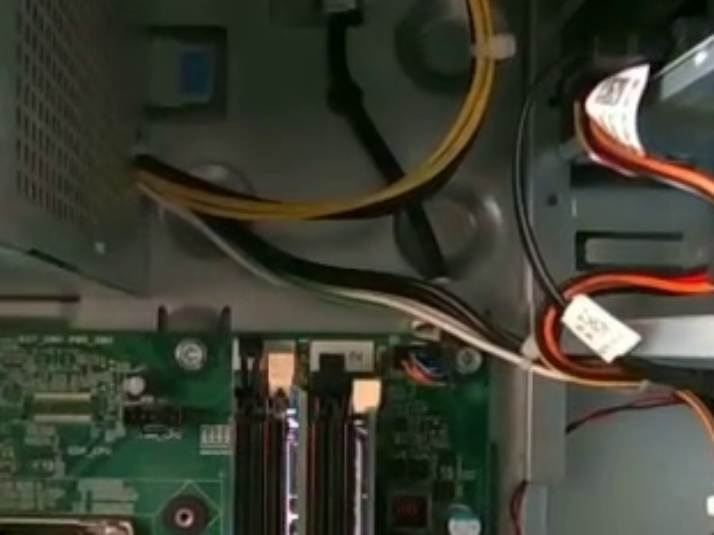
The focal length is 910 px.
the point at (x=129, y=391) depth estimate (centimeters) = 23.4
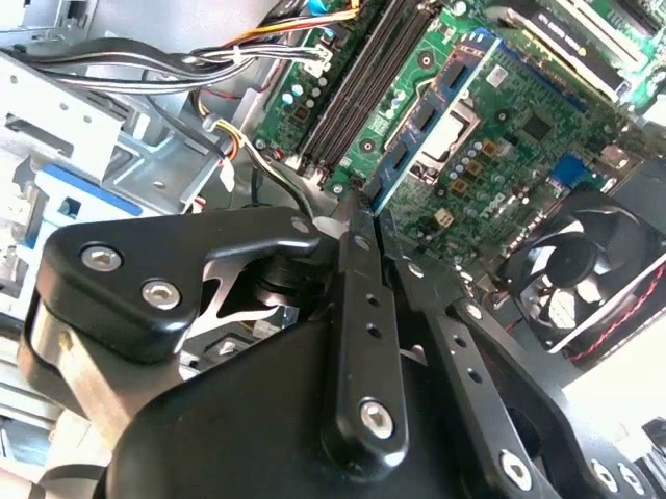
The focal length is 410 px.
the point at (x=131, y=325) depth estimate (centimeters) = 6.9
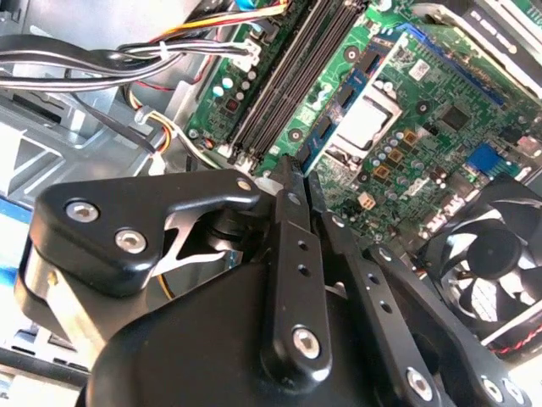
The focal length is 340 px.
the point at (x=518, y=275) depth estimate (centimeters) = 20.8
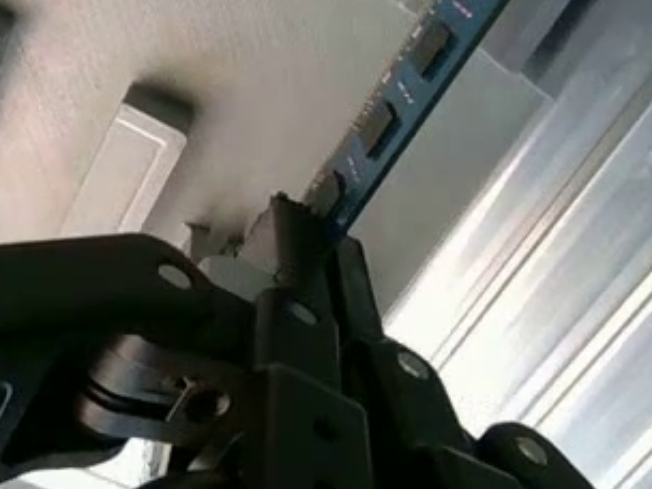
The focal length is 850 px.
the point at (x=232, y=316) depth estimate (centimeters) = 12.0
